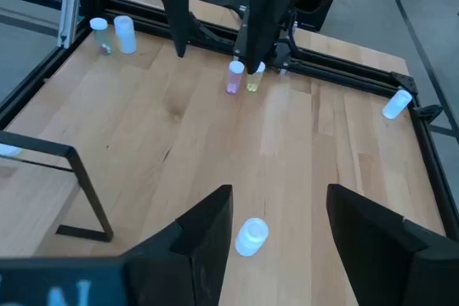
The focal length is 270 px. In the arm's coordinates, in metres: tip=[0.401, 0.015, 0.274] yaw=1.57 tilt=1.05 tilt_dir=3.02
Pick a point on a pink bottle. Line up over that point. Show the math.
Pink bottle: at (235, 65)
Spot straight below the gripper: below the image
Error right in the image ~ -0.011 m
Error up in the image ~ 0.381 m
Image right, in the arm's axes = (cos(yaw), sin(yaw)) = (cos(1.57), sin(1.57)) = (0.001, 1.000)
Image up, in the arm's axes = (-sin(yaw), cos(yaw)) = (-1.000, 0.001)
Move = error right * image right + error up * image up = -0.011 * (0.001, 1.000) + 0.381 * (-1.000, 0.001) = (-0.381, -0.011) m
Goal = tip + move = (0.401, 0.015) + (-0.381, -0.011) = (0.020, 0.004) m
Distance to move = sqrt((-0.381)**2 + (-0.011)**2) = 0.381 m
Lined up before moving (within 0.02 m)? 0.381 >= 0.02, so no
